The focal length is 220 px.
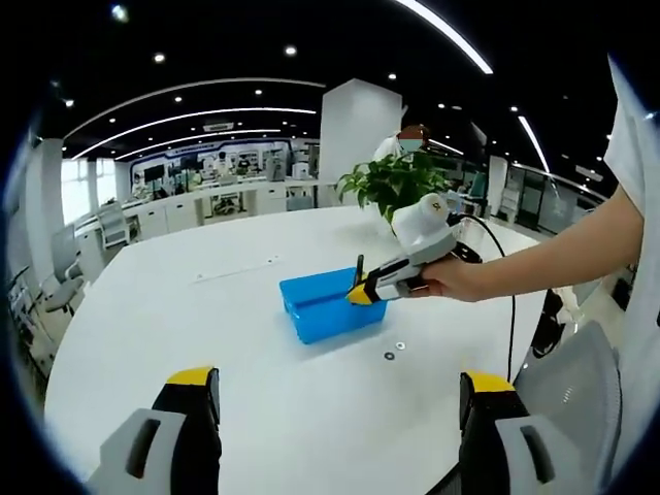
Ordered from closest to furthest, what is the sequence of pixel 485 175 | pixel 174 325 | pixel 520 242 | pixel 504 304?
pixel 174 325
pixel 504 304
pixel 520 242
pixel 485 175

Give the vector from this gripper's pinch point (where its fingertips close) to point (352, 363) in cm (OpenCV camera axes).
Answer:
(1.1, 8.1, 17.5)

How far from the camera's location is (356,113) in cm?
250.6

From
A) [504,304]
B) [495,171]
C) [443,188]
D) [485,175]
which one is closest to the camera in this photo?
[504,304]

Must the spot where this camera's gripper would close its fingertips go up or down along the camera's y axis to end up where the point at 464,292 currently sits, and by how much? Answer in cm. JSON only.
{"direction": "up", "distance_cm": 2.5}

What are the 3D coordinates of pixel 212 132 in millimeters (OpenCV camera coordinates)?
(-3050, -3161, 3742)

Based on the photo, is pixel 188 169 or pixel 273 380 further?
pixel 188 169

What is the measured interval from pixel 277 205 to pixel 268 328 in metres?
2.439

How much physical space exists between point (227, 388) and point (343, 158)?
317.7cm

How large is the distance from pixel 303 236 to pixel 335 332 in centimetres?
49.0

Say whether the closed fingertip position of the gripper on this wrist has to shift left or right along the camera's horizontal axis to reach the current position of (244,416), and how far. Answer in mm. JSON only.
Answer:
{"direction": "left", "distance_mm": 120}

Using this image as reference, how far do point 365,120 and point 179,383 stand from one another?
3.364 m

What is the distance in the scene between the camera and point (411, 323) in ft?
1.224

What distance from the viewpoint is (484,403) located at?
62 mm

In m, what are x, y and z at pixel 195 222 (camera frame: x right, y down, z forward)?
(-1.643, -0.494, 2.001)

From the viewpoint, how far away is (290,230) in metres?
0.815

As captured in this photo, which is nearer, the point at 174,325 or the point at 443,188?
the point at 174,325

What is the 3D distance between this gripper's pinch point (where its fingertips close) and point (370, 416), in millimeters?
158

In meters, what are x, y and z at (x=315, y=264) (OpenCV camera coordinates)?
(-0.071, -0.005, 0.566)

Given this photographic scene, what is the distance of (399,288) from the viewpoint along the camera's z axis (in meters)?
0.277

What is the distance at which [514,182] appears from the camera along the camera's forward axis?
3.934 m

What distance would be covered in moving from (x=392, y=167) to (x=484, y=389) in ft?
2.346

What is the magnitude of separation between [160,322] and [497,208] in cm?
634.8

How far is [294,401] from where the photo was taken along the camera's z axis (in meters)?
0.227

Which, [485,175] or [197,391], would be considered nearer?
[197,391]

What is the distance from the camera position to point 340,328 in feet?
1.106

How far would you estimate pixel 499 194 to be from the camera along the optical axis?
172.14 inches
